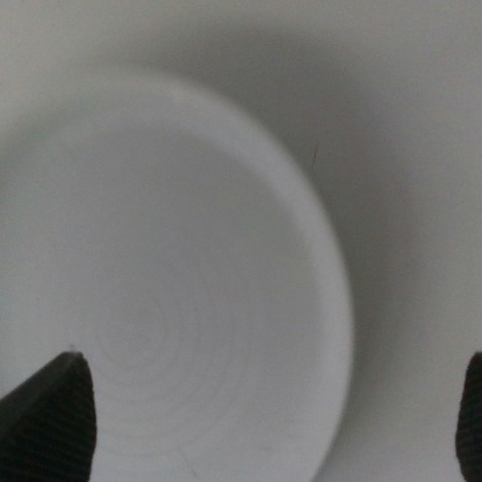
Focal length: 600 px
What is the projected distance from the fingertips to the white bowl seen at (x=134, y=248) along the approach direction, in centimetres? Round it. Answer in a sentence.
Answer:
The axial distance from the jaws to the white bowl seen at (x=134, y=248) is 14 cm.
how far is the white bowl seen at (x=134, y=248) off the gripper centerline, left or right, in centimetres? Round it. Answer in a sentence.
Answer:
The lateral move that lines the hand up with the white bowl seen at (x=134, y=248) is 5 cm left.
